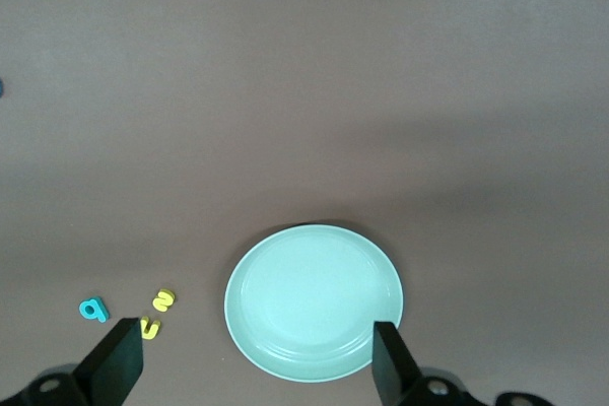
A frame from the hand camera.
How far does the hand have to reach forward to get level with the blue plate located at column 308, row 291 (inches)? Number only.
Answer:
10.9
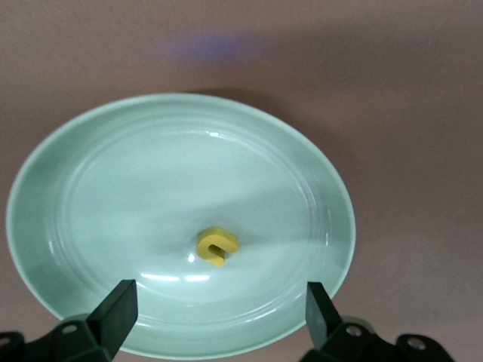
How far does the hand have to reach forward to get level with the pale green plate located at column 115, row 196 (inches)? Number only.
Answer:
0.6
